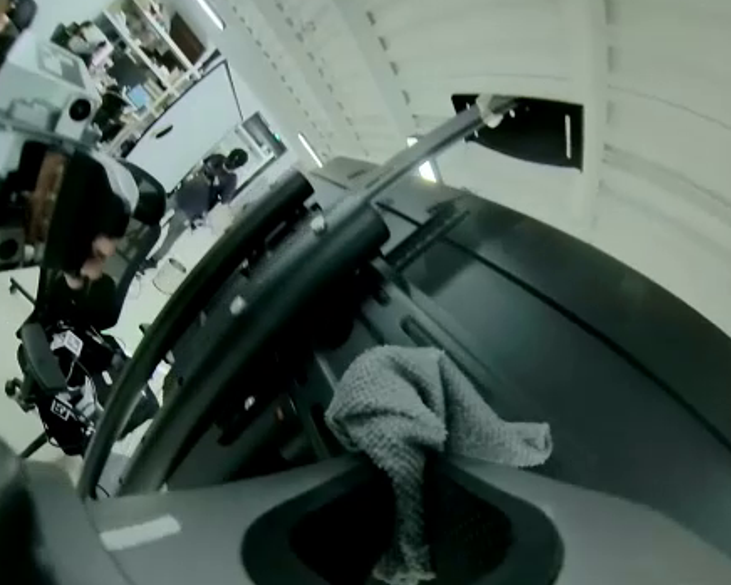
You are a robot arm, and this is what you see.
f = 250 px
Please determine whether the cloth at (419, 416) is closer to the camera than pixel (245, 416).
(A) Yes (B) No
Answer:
(A) Yes
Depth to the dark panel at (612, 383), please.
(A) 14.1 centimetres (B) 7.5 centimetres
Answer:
(A) 14.1 centimetres
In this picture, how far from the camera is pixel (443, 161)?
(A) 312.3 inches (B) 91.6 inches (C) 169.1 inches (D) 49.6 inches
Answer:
(B) 91.6 inches
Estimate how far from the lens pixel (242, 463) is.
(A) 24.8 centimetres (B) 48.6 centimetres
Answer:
(A) 24.8 centimetres
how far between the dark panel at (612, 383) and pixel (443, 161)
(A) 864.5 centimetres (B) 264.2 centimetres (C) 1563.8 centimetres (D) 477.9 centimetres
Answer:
(B) 264.2 centimetres
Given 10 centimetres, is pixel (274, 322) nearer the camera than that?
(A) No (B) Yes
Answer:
(A) No
